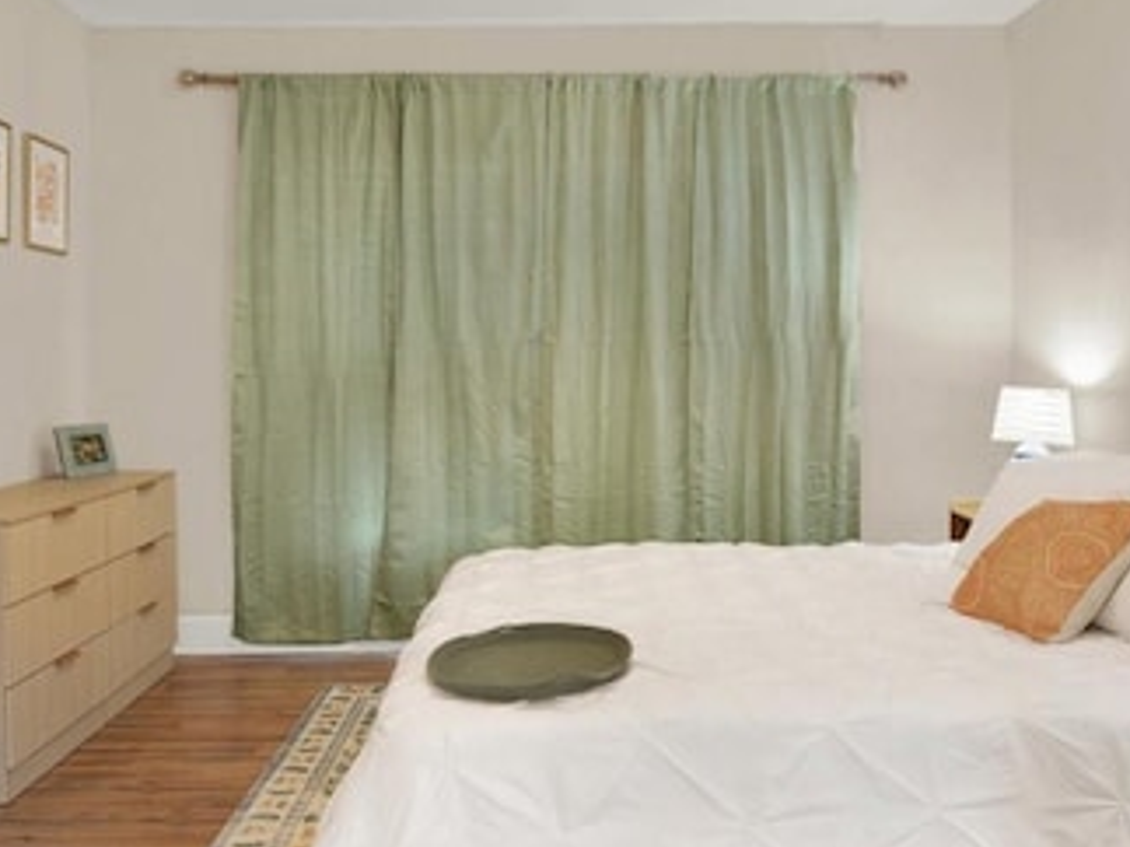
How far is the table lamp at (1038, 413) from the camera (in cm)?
341.6
